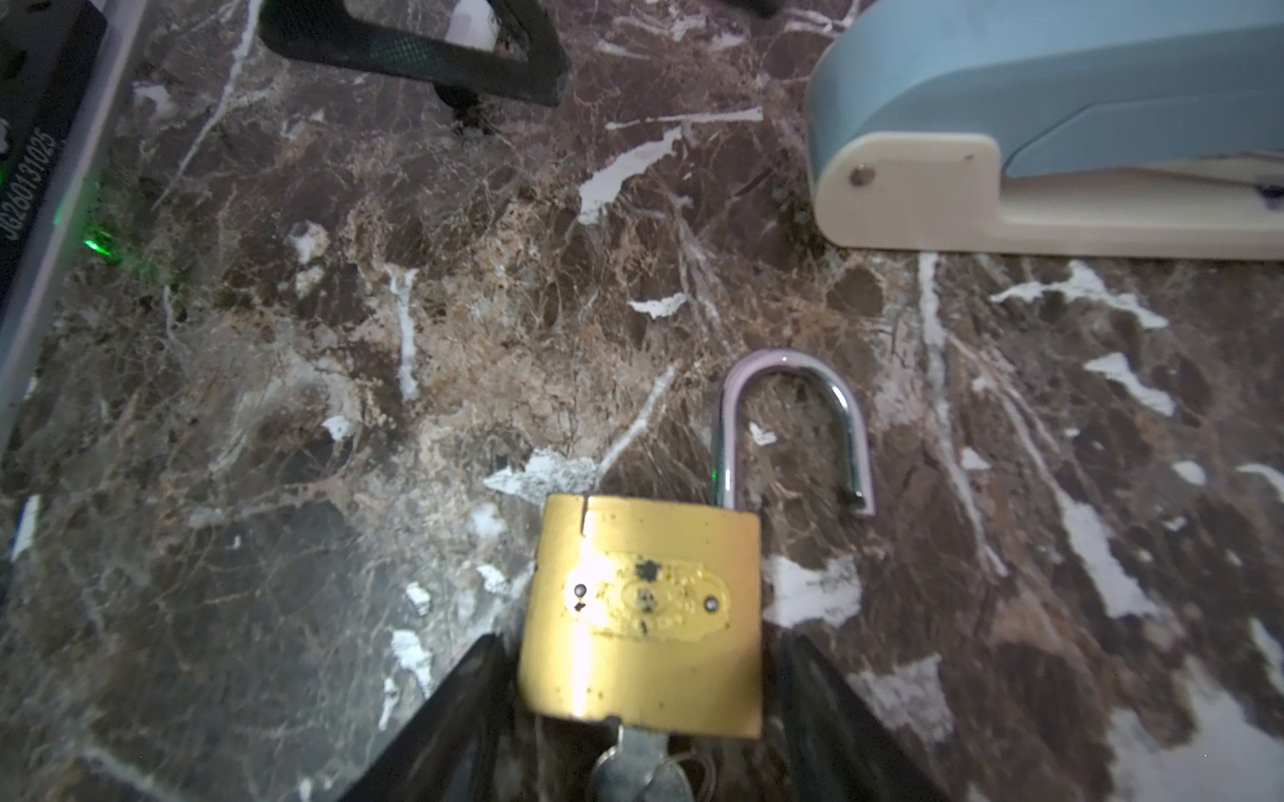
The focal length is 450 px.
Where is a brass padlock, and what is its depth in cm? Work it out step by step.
Pixel: (644, 616)
Edges: (672, 731), (732, 368)
Size in the image = √((732 − 672)² + (731 − 368)²) = 368 px
Actual size ≈ 7.8 cm
Distance = focal length × actual size ÷ size in the image = 450 × 7.8 ÷ 368 = 9.5 cm
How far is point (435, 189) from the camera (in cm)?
15.3
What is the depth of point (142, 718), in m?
0.100
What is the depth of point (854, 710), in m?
0.070
